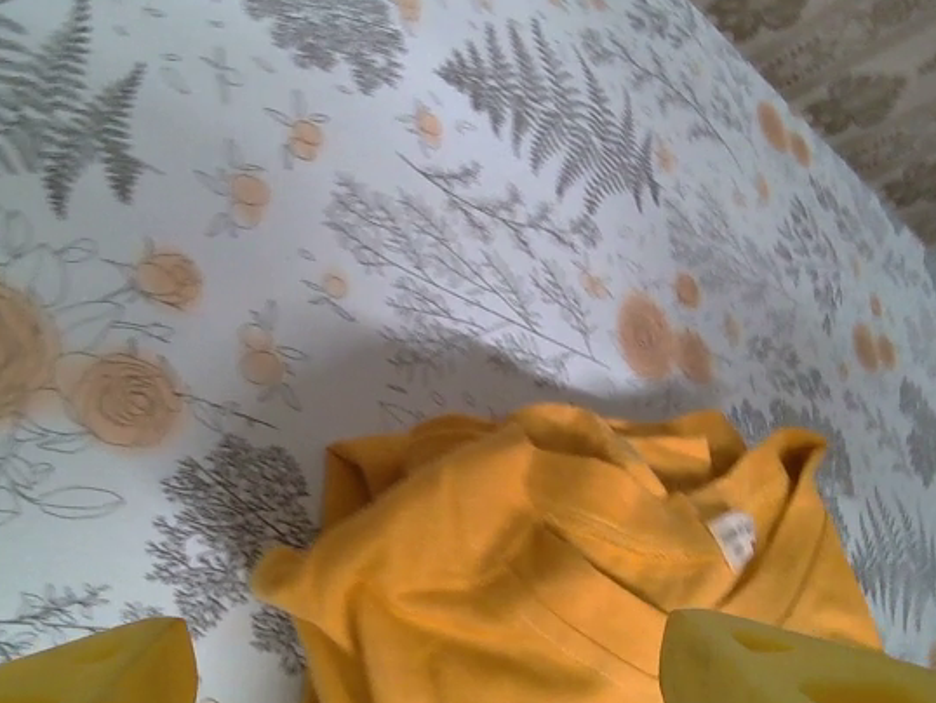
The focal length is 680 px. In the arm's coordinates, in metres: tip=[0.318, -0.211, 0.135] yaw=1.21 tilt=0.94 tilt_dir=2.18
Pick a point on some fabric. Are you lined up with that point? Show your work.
Fabric: at (481, 616)
Where the gripper would land if lowered straight down: (164, 618)
Offset right in the image ≈ 0.061 m
Offset up in the image ≈ 0.000 m
Image right, in the arm's axes = (cos(yaw), sin(yaw)) = (cos(1.21), sin(1.21)) = (0.353, 0.936)
Image up, in the arm's axes = (-sin(yaw), cos(yaw)) = (-0.936, 0.353)
Move = offset right × image right + offset up × image up = 0.061 × (0.353, 0.936) + 0.000 × (-0.936, 0.353) = (0.022, 0.057) m
New position = tip + move = (0.318, -0.211) + (0.022, 0.057) = (0.340, -0.154) m
Length of the move = √(0.022² + 0.057²) = 0.061 m
Lined up (within 0.02 m)? 0.061 ≥ 0.02, so no
